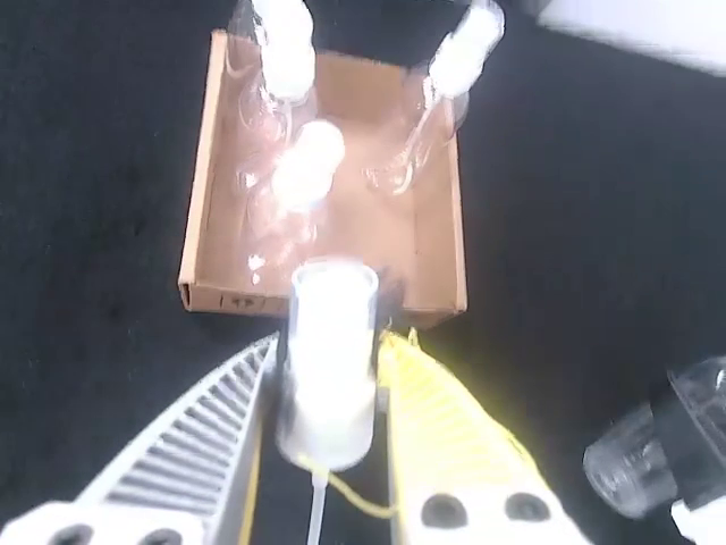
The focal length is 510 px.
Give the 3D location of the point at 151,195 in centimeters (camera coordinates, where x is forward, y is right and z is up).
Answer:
(32.2, -12.4, 4.3)

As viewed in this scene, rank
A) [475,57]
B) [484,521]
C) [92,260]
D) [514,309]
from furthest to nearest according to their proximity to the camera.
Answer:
[514,309]
[92,260]
[475,57]
[484,521]

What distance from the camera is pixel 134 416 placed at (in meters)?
0.280

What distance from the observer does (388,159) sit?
0.373 m

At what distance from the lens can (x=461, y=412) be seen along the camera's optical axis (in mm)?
98

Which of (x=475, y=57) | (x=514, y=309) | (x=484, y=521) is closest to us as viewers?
(x=484, y=521)

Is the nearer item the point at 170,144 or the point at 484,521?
the point at 484,521

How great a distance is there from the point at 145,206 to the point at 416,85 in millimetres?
180

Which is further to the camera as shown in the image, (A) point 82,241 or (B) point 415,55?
(B) point 415,55

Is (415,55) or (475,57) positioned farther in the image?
(415,55)

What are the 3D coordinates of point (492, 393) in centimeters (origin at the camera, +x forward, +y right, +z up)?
(33.7, 9.3, -8.4)

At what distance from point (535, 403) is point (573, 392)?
31 millimetres

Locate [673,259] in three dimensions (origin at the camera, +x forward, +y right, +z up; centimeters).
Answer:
(41.6, 25.9, 0.4)

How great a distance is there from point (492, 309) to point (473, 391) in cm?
5.9

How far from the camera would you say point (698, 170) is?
457 millimetres

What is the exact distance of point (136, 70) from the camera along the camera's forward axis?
0.348 m

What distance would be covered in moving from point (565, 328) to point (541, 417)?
67 mm

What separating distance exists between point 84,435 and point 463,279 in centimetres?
22.2

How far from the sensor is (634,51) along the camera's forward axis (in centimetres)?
48.5

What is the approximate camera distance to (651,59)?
0.489m

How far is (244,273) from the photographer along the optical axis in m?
0.318

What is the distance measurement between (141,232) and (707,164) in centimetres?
47.7

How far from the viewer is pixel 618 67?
472 millimetres
